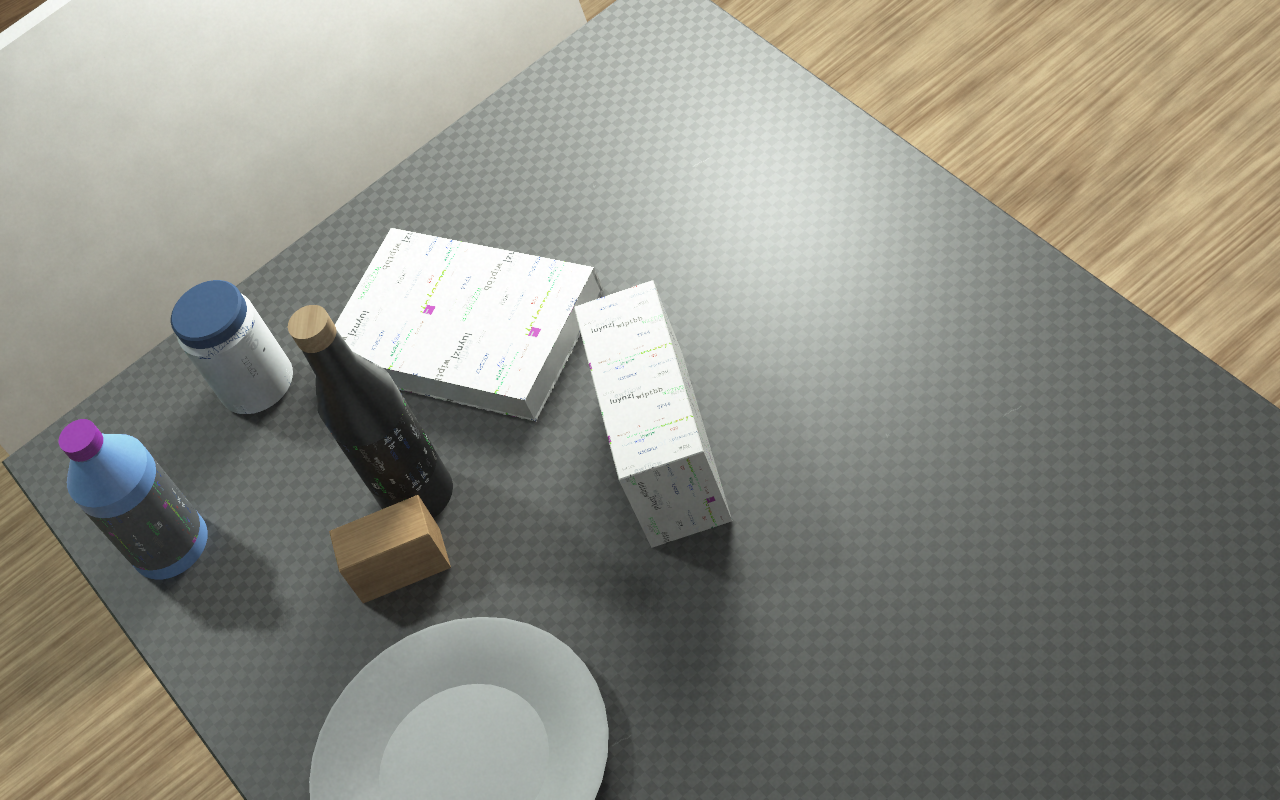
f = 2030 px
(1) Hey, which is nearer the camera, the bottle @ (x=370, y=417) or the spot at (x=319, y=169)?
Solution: The bottle @ (x=370, y=417) is the nearer one.
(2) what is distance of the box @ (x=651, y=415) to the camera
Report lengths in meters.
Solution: I'd say 1.48 m.
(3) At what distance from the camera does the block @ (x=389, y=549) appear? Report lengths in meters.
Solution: About 1.53 m.
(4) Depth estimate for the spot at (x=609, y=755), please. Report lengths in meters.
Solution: I'd say 1.44 m.
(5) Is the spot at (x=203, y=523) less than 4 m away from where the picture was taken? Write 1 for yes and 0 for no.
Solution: 1
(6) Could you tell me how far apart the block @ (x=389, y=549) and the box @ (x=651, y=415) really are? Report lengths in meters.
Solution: Roughly 0.23 m.
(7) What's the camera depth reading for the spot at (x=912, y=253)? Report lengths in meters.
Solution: Estimated at 1.63 m.
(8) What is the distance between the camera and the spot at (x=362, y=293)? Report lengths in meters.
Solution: Its depth is about 1.71 m.
